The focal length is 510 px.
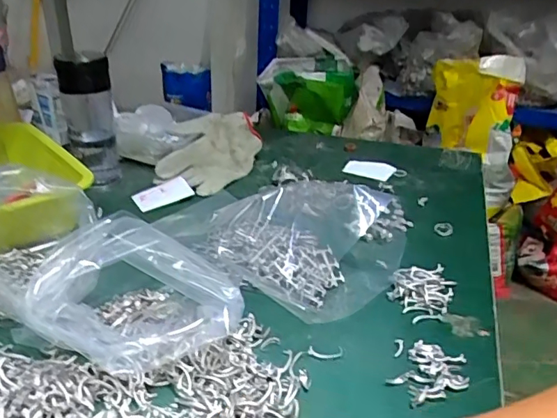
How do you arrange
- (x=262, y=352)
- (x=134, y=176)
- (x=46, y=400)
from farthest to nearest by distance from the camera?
(x=134, y=176), (x=262, y=352), (x=46, y=400)

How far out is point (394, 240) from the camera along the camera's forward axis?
62.3 cm

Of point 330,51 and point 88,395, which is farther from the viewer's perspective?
point 330,51

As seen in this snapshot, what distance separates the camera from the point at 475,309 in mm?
511

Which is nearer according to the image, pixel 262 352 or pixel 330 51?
pixel 262 352

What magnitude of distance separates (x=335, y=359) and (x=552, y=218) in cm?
146.0

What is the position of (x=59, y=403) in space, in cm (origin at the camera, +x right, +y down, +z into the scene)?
(-16.6, 14.7, 38.6)

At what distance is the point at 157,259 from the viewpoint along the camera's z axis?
0.441m

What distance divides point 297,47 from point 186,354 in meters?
1.492

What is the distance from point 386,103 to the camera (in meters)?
1.857

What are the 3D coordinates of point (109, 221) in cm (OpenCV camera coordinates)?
(-14.2, 1.1, 42.9)

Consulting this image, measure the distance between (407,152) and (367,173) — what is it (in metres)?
0.120

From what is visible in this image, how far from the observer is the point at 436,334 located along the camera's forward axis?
48.1 centimetres

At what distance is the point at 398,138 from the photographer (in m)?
1.810

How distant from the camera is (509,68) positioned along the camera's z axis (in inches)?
61.61

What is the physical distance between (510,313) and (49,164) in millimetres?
1577

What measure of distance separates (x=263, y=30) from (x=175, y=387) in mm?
1553

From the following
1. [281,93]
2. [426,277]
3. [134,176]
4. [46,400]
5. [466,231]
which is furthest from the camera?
[281,93]

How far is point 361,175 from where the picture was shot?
2.620ft

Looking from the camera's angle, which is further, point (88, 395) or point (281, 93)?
point (281, 93)

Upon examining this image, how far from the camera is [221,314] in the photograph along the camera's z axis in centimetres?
42.1

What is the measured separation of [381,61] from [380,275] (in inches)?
56.50

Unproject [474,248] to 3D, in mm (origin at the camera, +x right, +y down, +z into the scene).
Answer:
(236, 47, 613)
